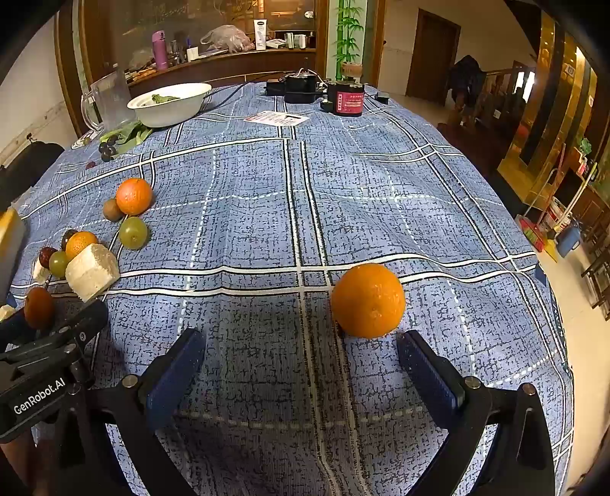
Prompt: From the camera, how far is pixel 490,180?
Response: 5 ft

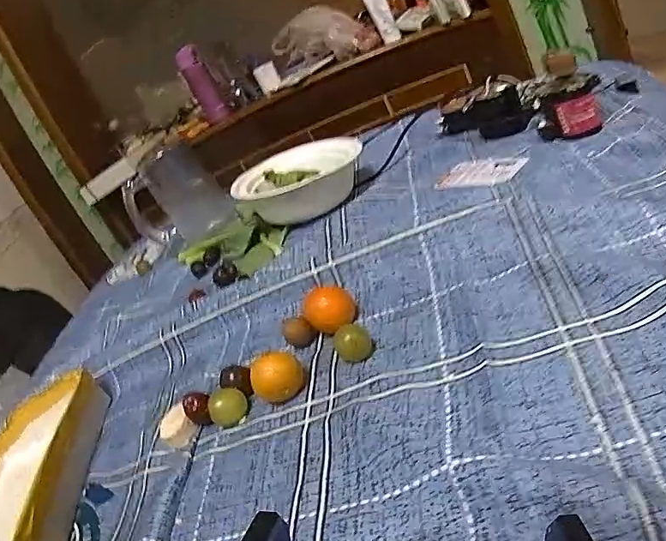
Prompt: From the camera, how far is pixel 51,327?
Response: 5 ft

